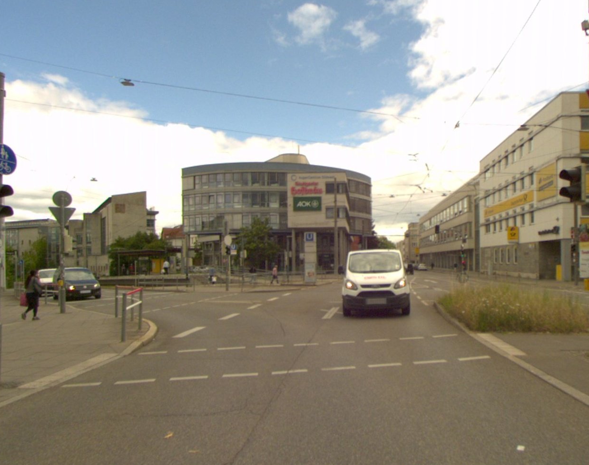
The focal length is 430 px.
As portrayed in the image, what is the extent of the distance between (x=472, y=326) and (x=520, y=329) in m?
1.02

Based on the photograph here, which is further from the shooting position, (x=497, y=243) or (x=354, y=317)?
(x=497, y=243)

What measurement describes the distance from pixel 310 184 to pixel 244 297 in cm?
4234

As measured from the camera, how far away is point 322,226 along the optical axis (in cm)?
6178

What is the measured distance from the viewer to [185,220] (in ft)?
254

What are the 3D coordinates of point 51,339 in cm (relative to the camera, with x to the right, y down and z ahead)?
(-557, 255, 1081)

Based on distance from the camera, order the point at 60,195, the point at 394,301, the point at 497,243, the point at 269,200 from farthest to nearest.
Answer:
the point at 269,200 > the point at 497,243 > the point at 60,195 > the point at 394,301

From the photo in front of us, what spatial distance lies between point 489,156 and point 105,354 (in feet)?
174

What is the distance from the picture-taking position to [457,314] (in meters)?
9.95

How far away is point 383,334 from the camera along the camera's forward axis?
9.58m

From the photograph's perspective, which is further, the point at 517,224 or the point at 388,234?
the point at 388,234

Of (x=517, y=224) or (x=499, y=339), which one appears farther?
(x=517, y=224)

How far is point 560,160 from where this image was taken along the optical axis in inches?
1282

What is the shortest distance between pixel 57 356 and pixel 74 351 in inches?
15.6

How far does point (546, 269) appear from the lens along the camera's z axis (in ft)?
118

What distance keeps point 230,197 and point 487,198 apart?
1727 inches

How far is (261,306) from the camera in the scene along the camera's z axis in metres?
17.2

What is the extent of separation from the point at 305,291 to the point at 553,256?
82.6ft

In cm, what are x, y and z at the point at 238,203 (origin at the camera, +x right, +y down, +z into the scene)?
(-849, -451, 7284)

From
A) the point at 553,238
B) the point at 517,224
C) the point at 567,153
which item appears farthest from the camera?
the point at 517,224

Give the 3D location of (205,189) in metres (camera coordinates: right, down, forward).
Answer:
(-13.87, -6.84, 74.49)

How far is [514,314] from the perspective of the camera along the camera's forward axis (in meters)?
8.70

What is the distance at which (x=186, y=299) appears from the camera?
22.6 meters
